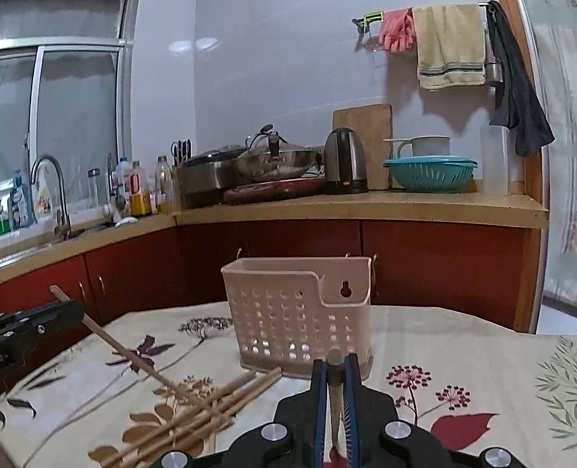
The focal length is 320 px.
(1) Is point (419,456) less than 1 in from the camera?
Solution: No
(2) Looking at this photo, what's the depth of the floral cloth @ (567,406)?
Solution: Looks like 217 mm.
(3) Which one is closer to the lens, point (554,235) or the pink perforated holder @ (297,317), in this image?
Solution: It looks like the pink perforated holder @ (297,317) is nearer.
